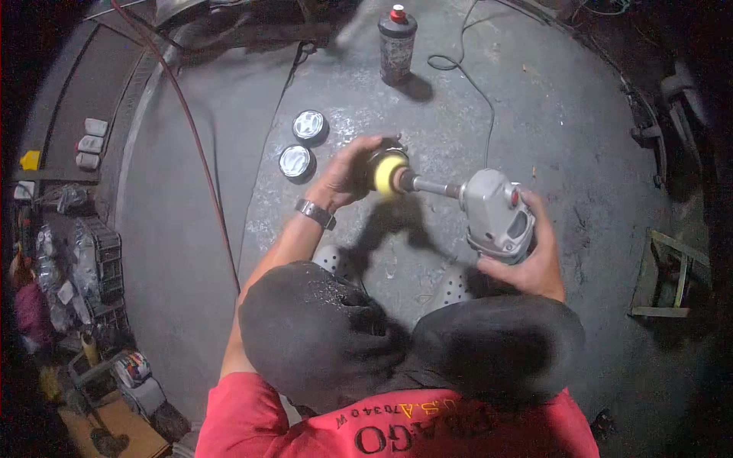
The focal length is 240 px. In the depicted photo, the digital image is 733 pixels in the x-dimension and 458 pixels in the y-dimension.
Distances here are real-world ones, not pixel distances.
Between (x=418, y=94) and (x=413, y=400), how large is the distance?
26.65 inches

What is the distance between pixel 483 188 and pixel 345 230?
1.433 ft

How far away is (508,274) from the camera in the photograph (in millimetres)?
233

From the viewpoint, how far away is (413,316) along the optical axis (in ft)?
2.028

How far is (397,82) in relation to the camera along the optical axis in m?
0.537

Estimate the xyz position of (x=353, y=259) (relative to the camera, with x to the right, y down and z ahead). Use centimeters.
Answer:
(-3.8, 5.7, 60.3)

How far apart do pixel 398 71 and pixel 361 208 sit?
37.9 centimetres

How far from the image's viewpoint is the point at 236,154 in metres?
0.605

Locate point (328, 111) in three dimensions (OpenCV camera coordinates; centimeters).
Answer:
(-11.2, -35.2, 58.3)

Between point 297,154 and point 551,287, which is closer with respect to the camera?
point 551,287

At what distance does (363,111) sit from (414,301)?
21.00 inches

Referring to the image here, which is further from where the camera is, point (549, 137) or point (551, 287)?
point (549, 137)

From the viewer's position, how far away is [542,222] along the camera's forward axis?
0.218 meters

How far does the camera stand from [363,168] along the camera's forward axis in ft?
1.184

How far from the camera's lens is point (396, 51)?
0.402 m

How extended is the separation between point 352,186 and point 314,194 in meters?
0.064

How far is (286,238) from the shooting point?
0.334m

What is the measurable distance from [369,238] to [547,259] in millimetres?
442

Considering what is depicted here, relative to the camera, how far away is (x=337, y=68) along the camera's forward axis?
1.855 ft

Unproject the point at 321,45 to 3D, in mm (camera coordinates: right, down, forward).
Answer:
(-152, -620, 557)

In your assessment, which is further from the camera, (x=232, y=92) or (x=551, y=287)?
(x=232, y=92)
